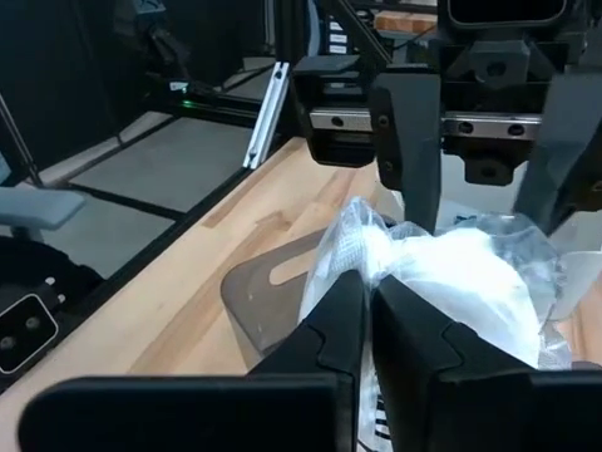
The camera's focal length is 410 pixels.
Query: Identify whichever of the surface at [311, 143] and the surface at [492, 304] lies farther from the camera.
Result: The surface at [311, 143].
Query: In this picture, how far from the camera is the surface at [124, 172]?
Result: 227.9 centimetres.
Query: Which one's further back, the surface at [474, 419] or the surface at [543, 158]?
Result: The surface at [543, 158], I'd say.
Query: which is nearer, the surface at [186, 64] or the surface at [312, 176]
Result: Should be the surface at [312, 176].
